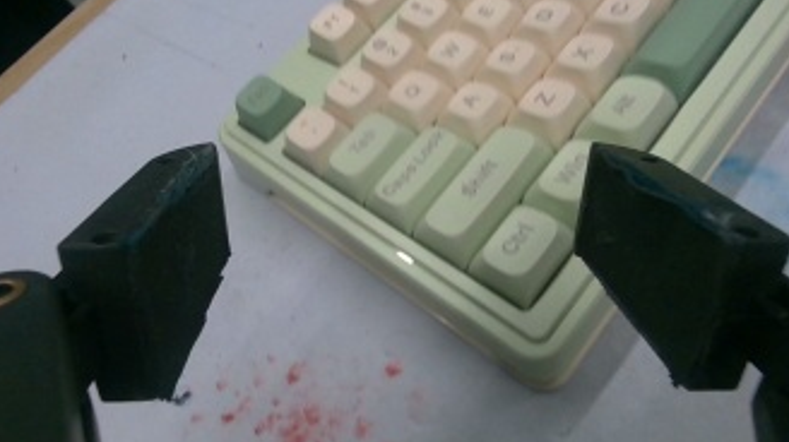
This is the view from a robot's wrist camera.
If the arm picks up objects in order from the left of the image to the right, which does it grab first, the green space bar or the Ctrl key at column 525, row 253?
the Ctrl key
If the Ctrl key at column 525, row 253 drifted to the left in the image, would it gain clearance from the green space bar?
yes
